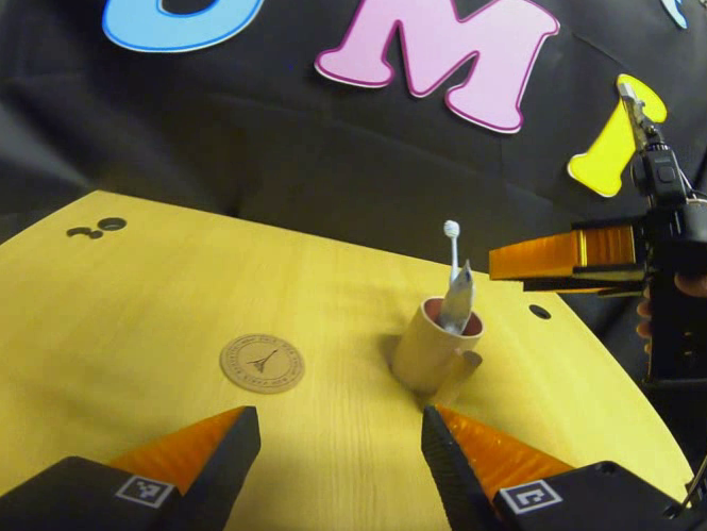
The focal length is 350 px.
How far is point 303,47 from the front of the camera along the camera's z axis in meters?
0.407

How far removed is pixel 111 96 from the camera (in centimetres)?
41.4

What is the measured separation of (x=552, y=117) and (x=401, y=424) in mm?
598

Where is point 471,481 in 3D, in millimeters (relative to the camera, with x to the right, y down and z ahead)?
(38, 78, 83)

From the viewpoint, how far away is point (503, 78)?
44.3cm

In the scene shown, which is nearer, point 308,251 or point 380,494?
point 380,494

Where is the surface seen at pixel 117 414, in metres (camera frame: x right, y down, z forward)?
(-0.212, 0.153, 0.225)

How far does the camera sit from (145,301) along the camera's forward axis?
1.205 feet

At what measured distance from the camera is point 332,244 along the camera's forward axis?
646mm

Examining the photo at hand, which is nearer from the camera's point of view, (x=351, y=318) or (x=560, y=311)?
(x=351, y=318)

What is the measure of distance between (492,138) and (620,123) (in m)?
0.309

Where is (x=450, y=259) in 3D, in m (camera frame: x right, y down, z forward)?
(0.204, -0.015, 0.697)

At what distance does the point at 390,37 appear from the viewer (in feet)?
1.317

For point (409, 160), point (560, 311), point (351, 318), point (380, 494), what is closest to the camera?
point (380, 494)

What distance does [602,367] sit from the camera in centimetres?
50.2

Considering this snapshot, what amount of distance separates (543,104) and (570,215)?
27.6 centimetres

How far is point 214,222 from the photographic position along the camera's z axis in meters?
0.598

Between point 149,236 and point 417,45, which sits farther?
point 149,236

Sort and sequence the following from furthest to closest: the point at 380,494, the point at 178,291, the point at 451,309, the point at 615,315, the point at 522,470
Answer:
1. the point at 615,315
2. the point at 178,291
3. the point at 451,309
4. the point at 380,494
5. the point at 522,470

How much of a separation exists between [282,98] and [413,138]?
22.5 cm

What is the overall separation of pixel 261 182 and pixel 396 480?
0.546 metres

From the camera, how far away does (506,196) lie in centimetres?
59.0

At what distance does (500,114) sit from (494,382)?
1.576 feet
